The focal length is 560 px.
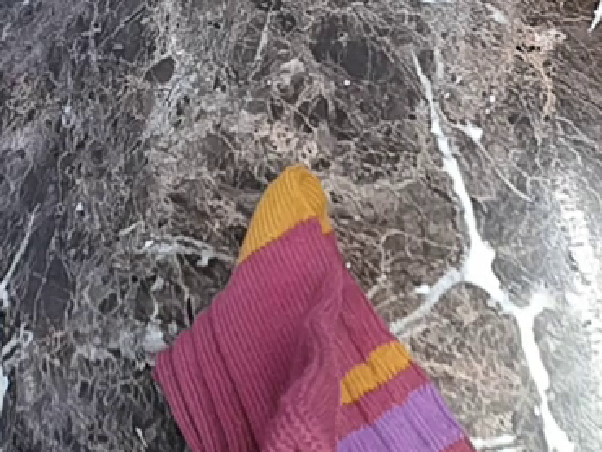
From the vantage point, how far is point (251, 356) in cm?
18.9

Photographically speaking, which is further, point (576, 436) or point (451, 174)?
point (451, 174)

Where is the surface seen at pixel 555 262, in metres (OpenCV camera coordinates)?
(0.098, 0.014, 0.199)

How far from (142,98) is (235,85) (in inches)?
1.93

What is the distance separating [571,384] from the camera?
7.19 inches

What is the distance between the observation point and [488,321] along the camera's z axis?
0.648 ft

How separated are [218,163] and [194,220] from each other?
2.8 cm

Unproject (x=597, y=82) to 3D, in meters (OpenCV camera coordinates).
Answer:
(0.133, -0.064, 0.220)

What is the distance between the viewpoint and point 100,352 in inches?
8.84

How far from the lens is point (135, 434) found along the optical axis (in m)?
0.209

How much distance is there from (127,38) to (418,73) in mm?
157

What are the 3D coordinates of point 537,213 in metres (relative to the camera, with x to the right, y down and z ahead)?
(0.093, -0.005, 0.207)

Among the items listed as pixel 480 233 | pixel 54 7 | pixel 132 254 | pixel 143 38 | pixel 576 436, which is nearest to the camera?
pixel 576 436

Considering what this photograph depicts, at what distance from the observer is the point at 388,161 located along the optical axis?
0.227 metres

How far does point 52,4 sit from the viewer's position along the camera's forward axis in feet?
1.020

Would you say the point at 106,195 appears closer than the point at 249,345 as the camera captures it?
No

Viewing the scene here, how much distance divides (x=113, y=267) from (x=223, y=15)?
0.458 ft

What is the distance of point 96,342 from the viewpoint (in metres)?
0.226

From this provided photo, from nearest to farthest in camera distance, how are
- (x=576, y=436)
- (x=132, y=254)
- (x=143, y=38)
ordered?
(x=576, y=436) → (x=132, y=254) → (x=143, y=38)

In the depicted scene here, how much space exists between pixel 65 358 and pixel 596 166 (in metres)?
0.241

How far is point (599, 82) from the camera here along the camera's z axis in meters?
0.219

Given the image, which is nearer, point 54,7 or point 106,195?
point 106,195

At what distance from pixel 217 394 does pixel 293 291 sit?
4.5cm
